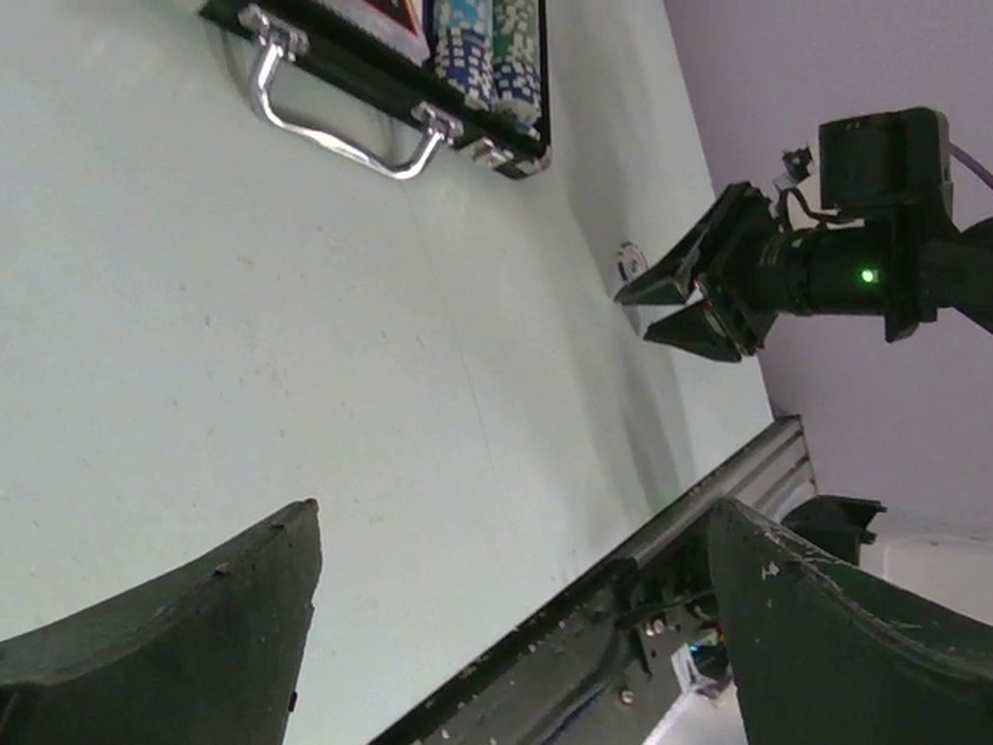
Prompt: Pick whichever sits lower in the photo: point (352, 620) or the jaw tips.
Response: point (352, 620)

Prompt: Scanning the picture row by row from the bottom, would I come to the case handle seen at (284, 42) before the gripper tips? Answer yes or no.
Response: no

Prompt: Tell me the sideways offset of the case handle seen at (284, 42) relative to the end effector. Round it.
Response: left: 4 inches

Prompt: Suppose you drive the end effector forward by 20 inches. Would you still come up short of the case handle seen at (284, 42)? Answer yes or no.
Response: no

